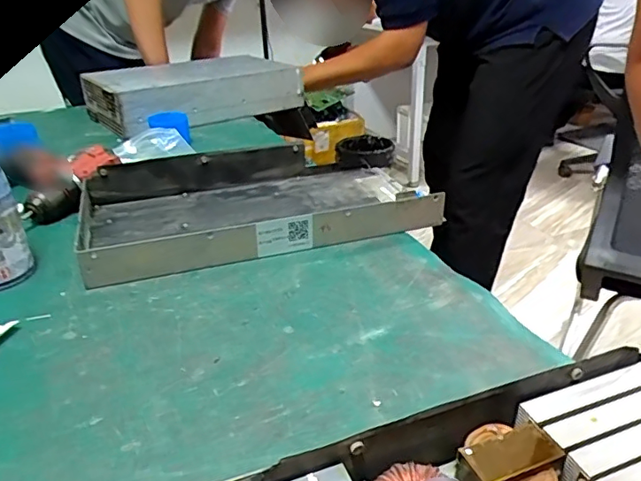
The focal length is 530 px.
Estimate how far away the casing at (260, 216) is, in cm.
63.5
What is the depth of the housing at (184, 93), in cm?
106.3
